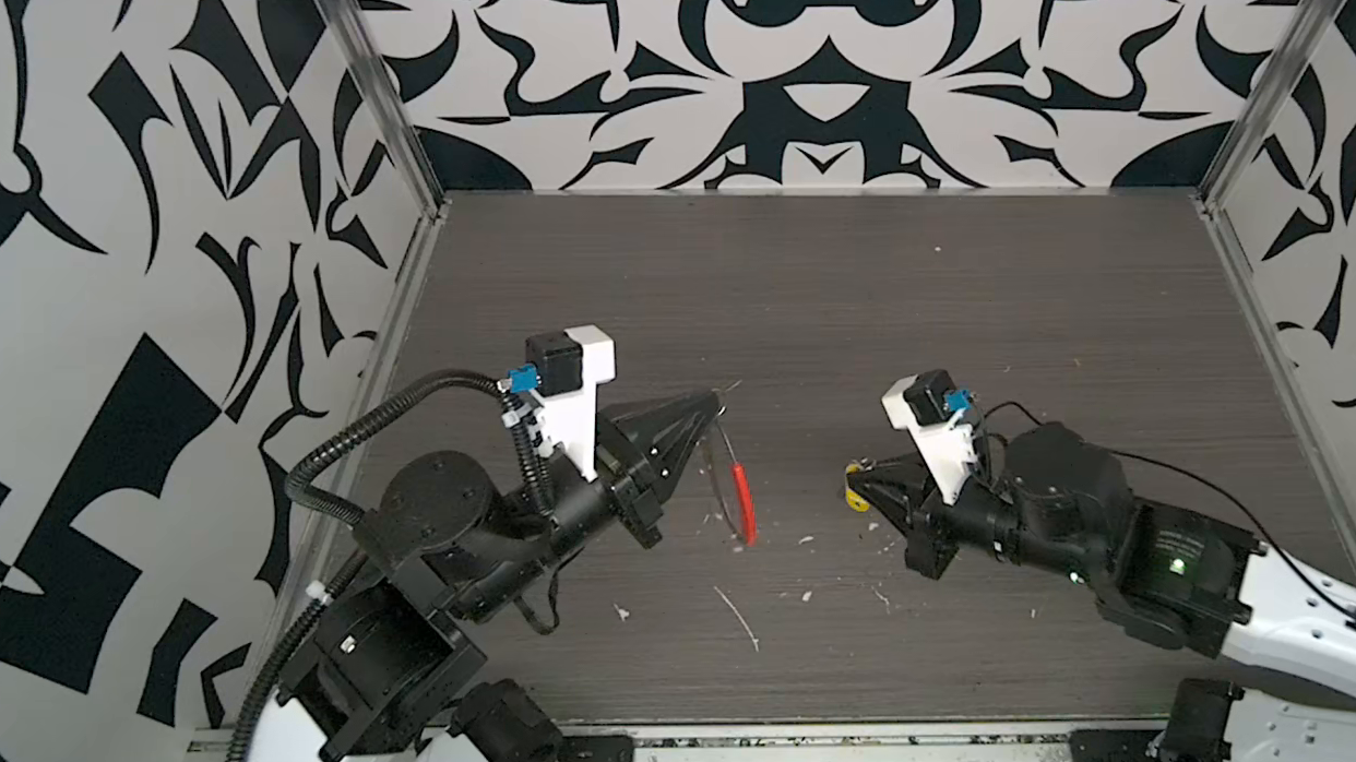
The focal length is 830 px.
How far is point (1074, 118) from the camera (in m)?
1.19
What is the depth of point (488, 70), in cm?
110.9
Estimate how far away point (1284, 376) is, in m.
1.09
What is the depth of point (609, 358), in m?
0.51
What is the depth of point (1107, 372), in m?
1.05
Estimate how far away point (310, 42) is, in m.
1.00
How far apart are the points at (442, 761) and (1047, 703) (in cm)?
54.3
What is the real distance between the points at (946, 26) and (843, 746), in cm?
83.3
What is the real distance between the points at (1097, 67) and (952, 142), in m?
0.22
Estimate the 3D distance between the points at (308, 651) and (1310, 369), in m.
1.14
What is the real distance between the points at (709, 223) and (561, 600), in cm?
76.1
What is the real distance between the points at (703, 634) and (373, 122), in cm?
80.3
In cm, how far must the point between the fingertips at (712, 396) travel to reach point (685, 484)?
6.4
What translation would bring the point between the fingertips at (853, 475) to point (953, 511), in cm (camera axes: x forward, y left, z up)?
-8.6, -6.7, -0.6
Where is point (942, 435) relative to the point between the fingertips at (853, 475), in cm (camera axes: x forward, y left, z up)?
-9.7, -5.7, 5.2
